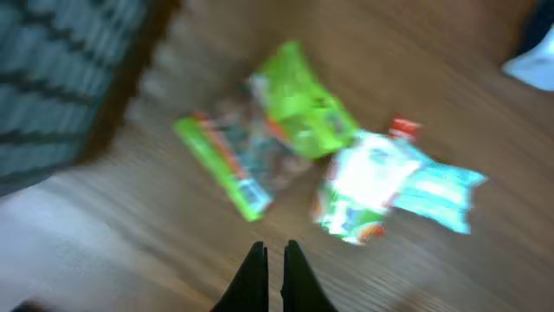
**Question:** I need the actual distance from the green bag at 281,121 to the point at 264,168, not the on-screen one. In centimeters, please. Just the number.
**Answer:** 5.6

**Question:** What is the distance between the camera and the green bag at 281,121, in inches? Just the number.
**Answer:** 12.6

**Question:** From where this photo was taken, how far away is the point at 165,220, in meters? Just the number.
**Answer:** 0.327

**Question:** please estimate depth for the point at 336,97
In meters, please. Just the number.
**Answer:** 0.352

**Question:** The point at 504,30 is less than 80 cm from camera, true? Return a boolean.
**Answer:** True

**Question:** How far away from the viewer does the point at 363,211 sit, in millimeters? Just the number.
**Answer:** 280

